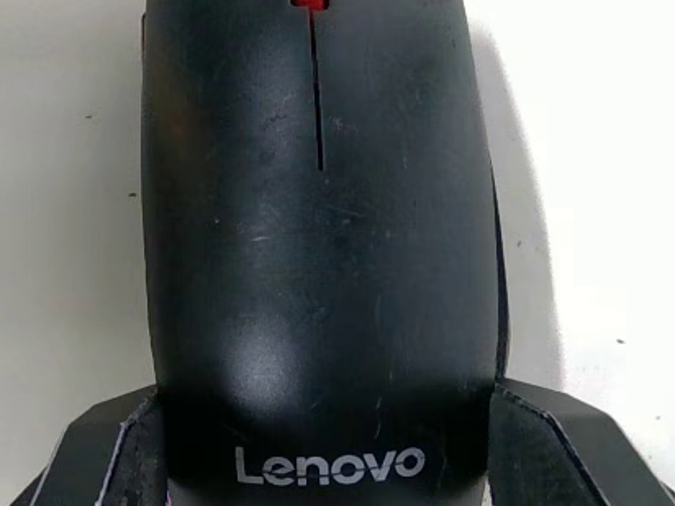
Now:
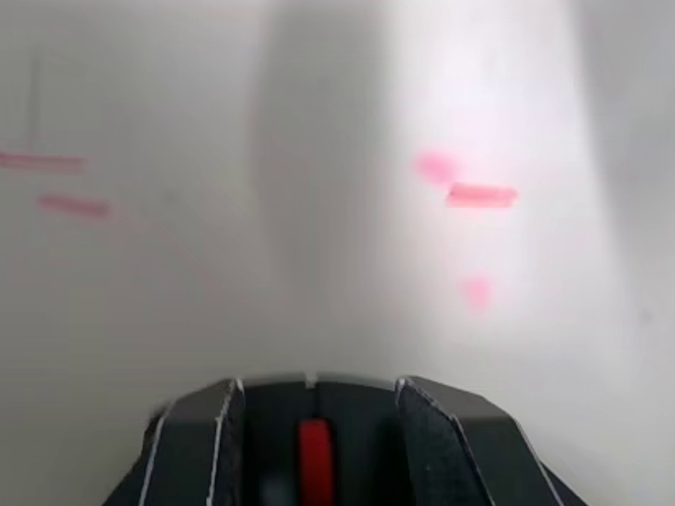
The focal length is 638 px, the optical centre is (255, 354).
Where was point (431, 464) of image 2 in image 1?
on the gripper
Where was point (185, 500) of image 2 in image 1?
on the gripper
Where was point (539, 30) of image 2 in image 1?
out of view
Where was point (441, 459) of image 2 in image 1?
on the gripper
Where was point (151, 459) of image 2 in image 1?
on the gripper
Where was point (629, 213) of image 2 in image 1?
out of view
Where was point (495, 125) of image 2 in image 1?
out of view
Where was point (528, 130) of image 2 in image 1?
out of view
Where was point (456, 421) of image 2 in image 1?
on the gripper
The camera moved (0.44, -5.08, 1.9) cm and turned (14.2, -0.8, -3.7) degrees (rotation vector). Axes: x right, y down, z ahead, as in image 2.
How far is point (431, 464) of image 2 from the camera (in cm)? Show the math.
Same point in image 1: it moves with the camera, so can't triangulate
Depth by eye ≈ 8.3 cm
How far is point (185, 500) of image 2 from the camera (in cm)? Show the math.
Same point in image 1: it moves with the camera, so can't triangulate
Depth by eye ≈ 6.5 cm
